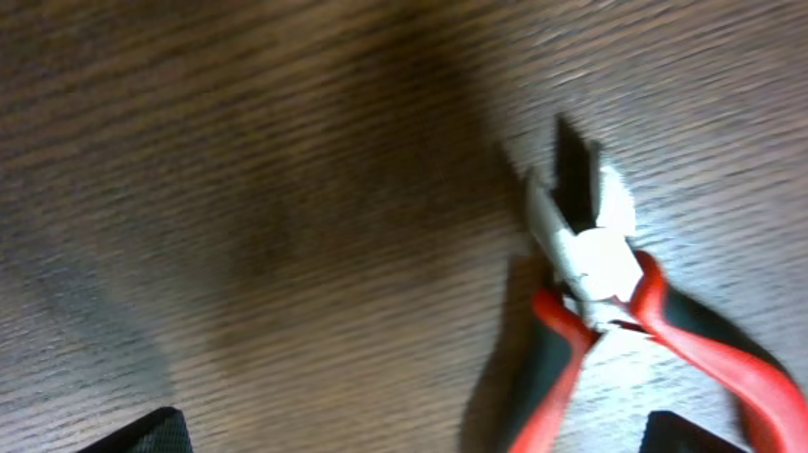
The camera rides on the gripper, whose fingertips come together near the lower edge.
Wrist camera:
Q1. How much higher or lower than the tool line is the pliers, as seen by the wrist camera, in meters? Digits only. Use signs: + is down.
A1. -0.028

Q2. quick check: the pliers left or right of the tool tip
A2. right

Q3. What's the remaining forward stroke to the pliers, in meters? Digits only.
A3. 0.008

